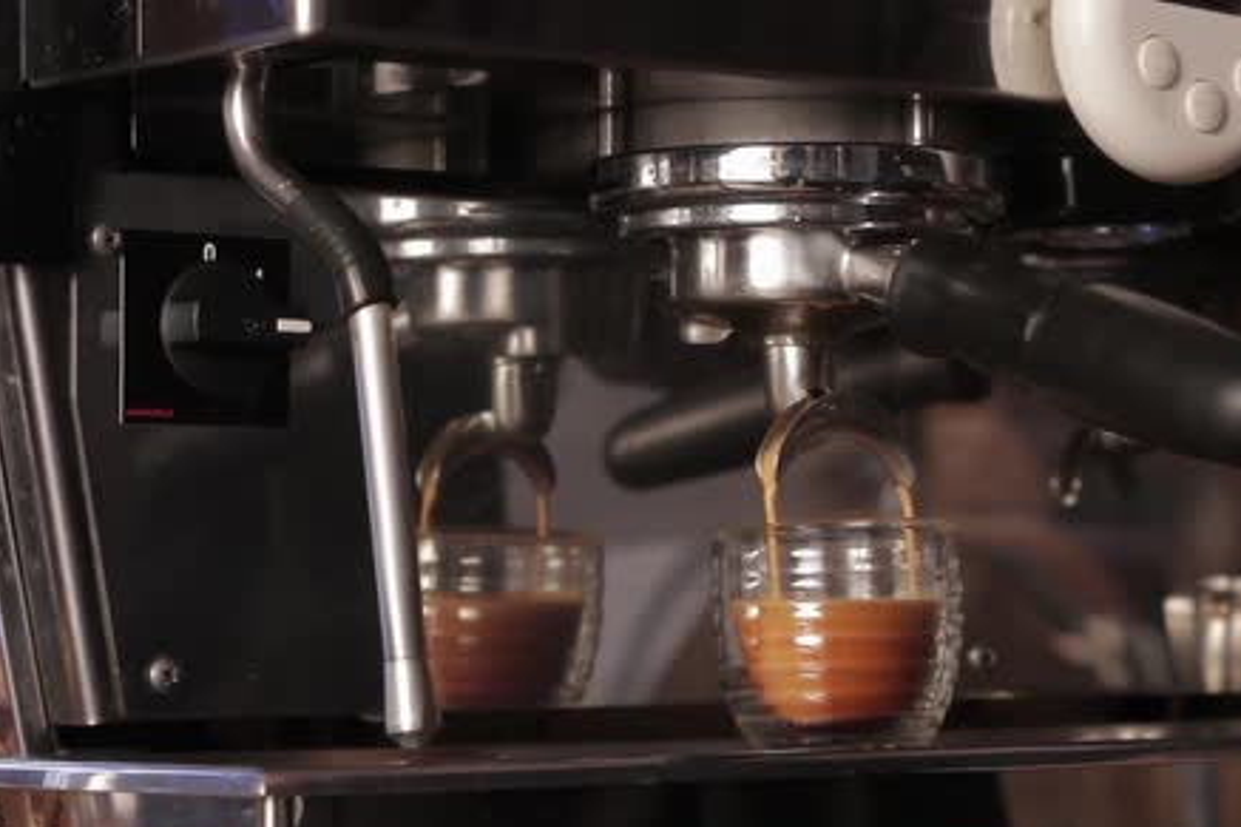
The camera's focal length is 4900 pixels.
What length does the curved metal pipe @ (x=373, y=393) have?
approx. 0.6 ft
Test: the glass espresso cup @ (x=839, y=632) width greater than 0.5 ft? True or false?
false
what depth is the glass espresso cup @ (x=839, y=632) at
approx. 4.5 ft
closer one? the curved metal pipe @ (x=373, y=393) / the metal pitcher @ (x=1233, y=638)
the curved metal pipe
